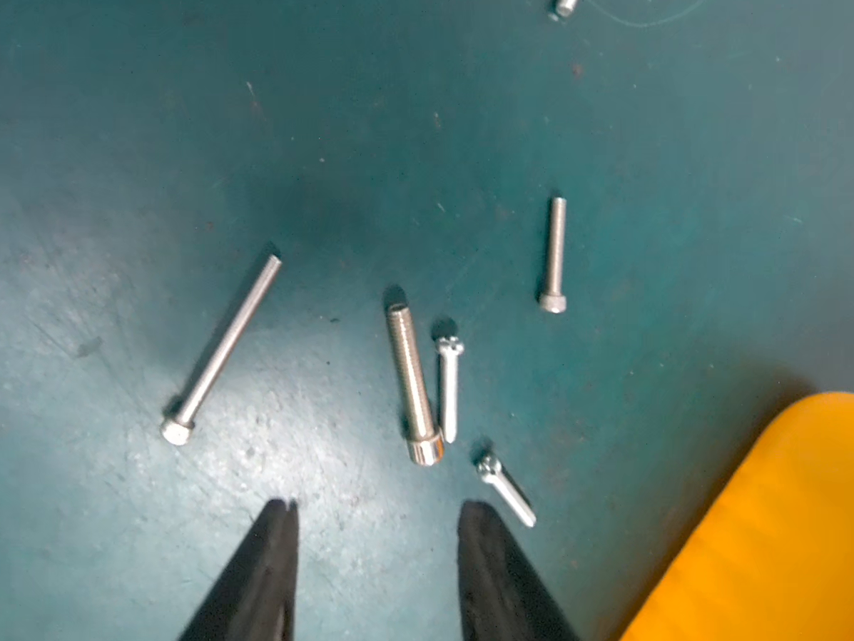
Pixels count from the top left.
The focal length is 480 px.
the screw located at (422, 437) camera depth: 15.3 centimeters
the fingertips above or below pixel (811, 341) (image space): below
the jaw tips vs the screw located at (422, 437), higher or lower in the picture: lower
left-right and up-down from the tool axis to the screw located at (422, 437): right 1.3 centimeters, down 2.8 centimeters
